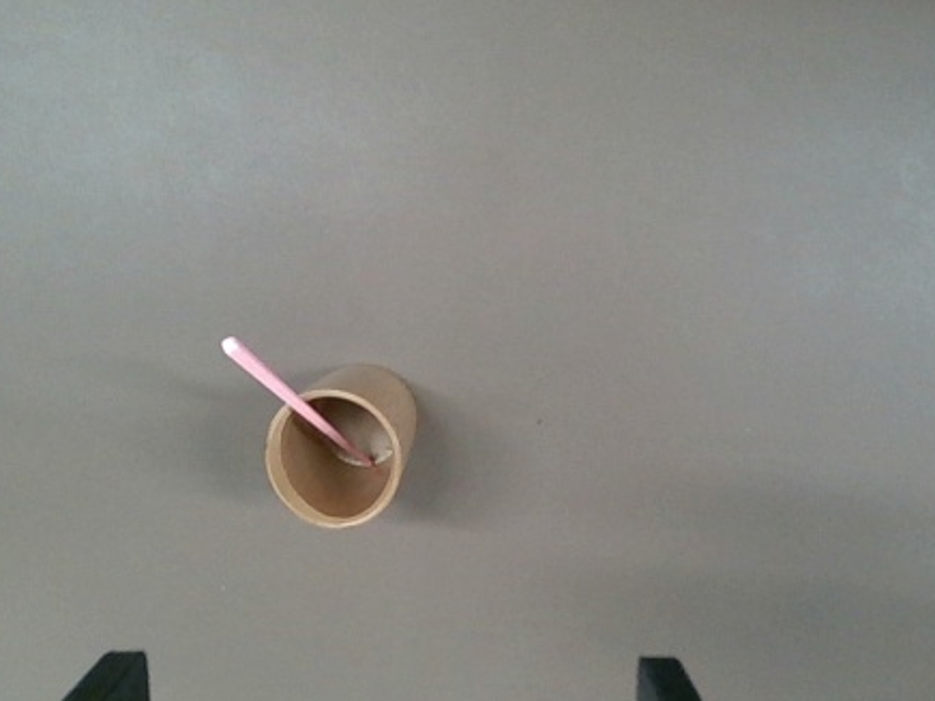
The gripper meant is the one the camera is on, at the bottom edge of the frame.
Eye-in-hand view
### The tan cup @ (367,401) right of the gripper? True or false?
false

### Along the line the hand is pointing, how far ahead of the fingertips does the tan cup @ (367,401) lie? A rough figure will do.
35 cm

